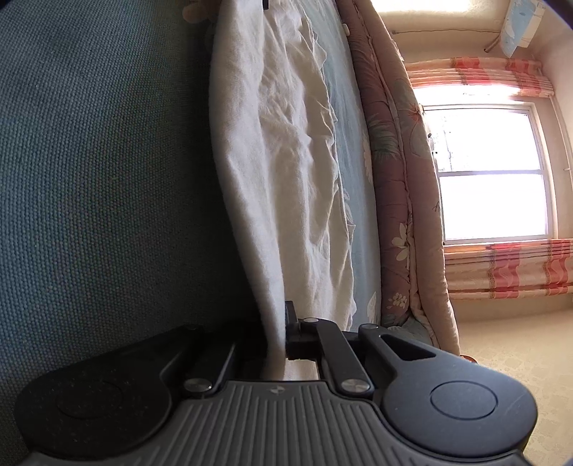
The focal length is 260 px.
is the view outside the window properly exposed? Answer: No, the window is blown out to nearly pure white.
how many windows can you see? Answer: just one
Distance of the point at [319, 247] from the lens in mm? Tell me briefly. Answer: Roughly 214 millimeters from the viewpoint.
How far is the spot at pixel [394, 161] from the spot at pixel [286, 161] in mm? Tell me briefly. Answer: Looks like 742 millimeters.
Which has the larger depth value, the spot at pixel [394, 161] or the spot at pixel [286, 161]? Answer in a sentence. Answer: My answer is the spot at pixel [394, 161].
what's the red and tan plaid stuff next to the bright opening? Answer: Those are curtains hanging at the window.
